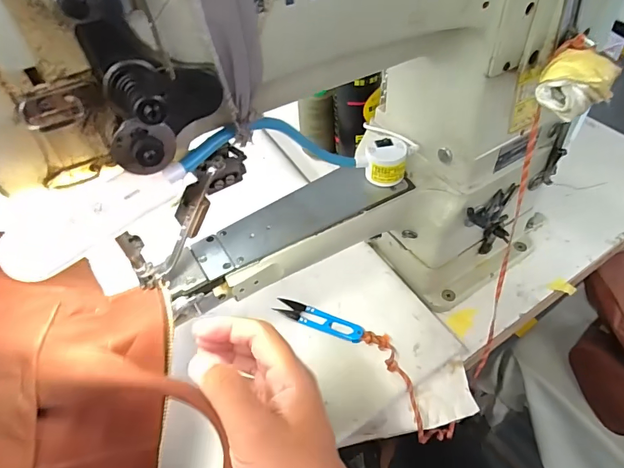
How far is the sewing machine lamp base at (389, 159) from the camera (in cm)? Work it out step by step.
Opposite edges: (386, 137), (386, 187)
Real size ~ 4.5 cm
Size in the image = 187 - 137 = 50 px
Focal length ~ 410 px
Distance from the camera = focal length * real size / size in the image = 410 * 4.5 / 50 = 36.9 cm
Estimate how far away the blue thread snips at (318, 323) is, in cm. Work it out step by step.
Opposite edges: (278, 299), (364, 333)
Real size ~ 9.7 cm
Size in the image = sqrt((364 - 278)**2 + (333 - 299)**2) = 92 px
Distance from the camera = focal length * real size / size in the image = 410 * 9.7 / 92 = 43.2 cm
